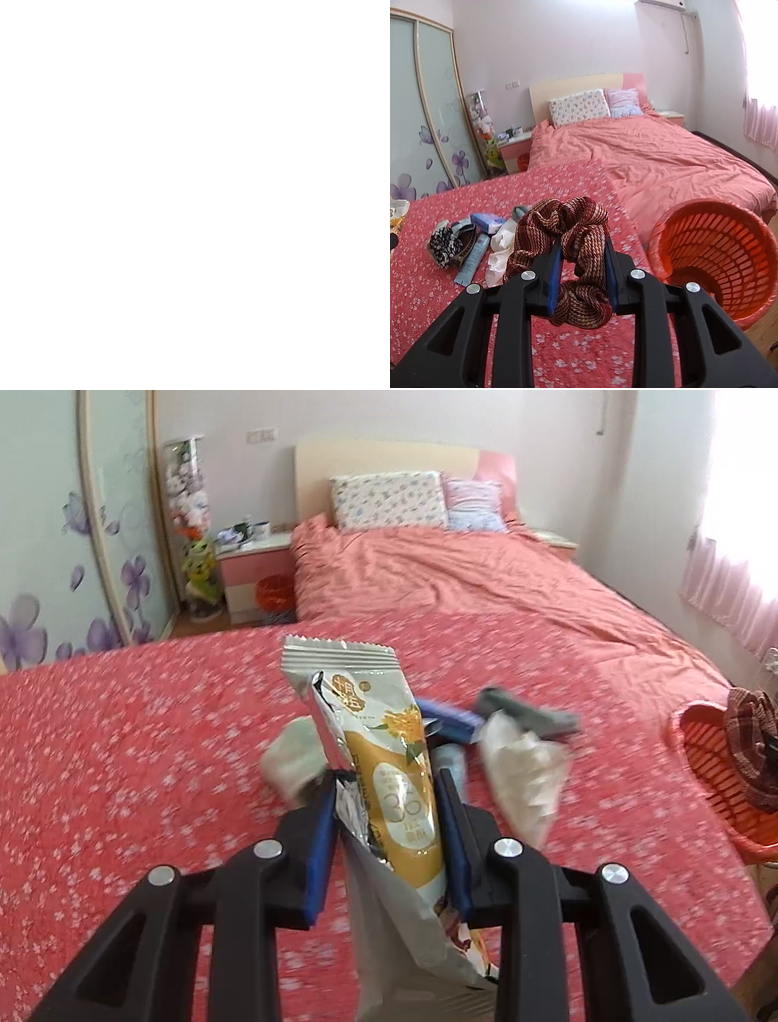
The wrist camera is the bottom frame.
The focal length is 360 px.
Point x=428, y=402 is further than point x=100, y=714 by how much, in inches?
51.1 in
Distance of the red floral table located at x=100, y=782 from the lens, in inches?
10.2 in
What's the distance to point x=165, y=819 from the camera position, in inches?
9.6 in
For this image, determine the depth of point x=432, y=850. Use inches.
3.7 in
In terms of distance to the camera, which is greater: point x=545, y=434 or point x=408, y=937?
point x=545, y=434
Could you tell me how far apart point x=545, y=434 and the red floral table located at x=100, y=782 really are, in inches?
117.2 in
How much distance lies between point x=165, y=819 and point x=428, y=402, point to point, in inches?
96.7 in
